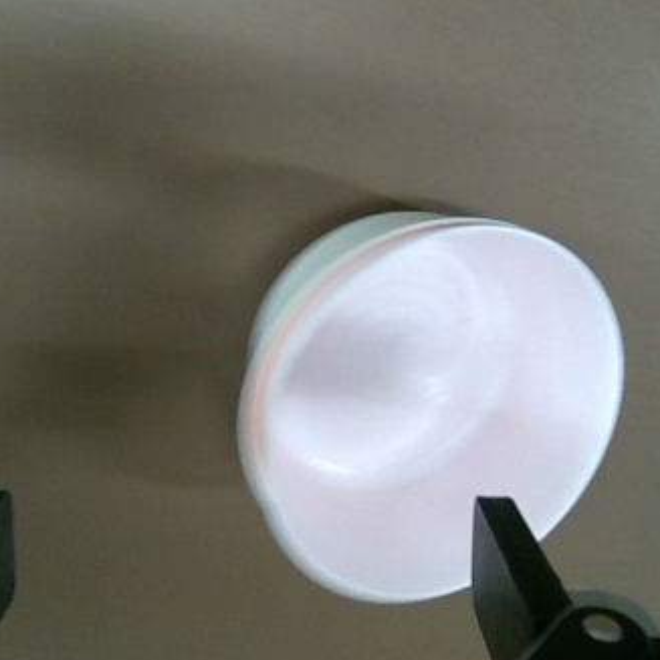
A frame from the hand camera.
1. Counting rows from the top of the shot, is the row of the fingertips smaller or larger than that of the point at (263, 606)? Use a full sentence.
The row number is smaller for the fingertips.
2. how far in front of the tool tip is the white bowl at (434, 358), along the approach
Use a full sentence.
The forward distance from the fingertips along the tool axis to the white bowl at (434, 358) is 12.3 centimeters.
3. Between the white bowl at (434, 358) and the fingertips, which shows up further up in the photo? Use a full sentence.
In the photo, the white bowl at (434, 358) appears further up.
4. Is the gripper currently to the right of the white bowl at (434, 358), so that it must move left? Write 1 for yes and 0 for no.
0
